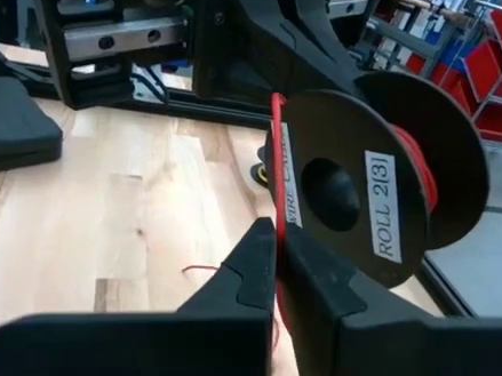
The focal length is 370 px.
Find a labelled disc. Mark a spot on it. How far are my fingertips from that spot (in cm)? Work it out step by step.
Where the fingertips would meet: at (278, 235), depth ~ 10.9 cm
Labelled disc: at (413, 103), depth ~ 11.8 cm
Forward = object depth - fingertip depth = 11.8 - 10.9 = 0.9 cm
Right of the fingertips ~ 4.4 cm
Down from the fingertips ~ -4.1 cm
Distance = sqrt(forward**2 + right**2 + down**2) = sqrt(0.9**2 + 4.4**2 + (-4.1)**2) = 6.1 cm
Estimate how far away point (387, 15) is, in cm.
374.9
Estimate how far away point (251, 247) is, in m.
0.09
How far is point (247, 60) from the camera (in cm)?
16.6
